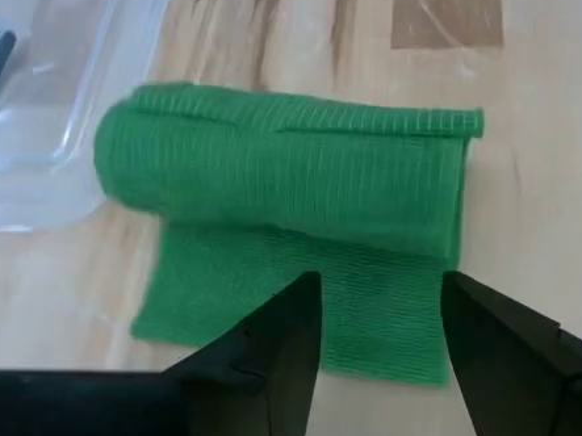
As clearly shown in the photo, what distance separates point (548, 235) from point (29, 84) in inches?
9.03

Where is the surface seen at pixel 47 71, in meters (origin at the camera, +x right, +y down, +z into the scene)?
(-0.114, -0.069, 0.211)

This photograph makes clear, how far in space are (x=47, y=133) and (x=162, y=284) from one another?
96 millimetres

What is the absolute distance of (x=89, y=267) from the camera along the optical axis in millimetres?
161

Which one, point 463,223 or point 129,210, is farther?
point 129,210

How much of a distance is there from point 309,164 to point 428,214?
0.116ft

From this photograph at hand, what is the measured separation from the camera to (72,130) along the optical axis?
0.628ft

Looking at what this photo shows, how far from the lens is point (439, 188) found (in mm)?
109

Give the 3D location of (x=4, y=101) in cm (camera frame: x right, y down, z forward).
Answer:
(-13.2, -5.4, 20.9)

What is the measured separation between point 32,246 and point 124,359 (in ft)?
0.21

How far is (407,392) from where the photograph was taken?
0.391ft

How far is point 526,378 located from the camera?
0.202 feet

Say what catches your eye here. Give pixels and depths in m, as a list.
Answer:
- bandage [288,177]: 0.121 m

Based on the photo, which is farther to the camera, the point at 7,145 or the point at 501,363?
the point at 7,145

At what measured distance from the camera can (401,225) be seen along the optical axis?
11.4cm

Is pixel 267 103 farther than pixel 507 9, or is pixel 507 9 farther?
pixel 507 9

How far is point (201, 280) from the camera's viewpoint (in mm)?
147

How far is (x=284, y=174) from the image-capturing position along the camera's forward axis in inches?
4.76
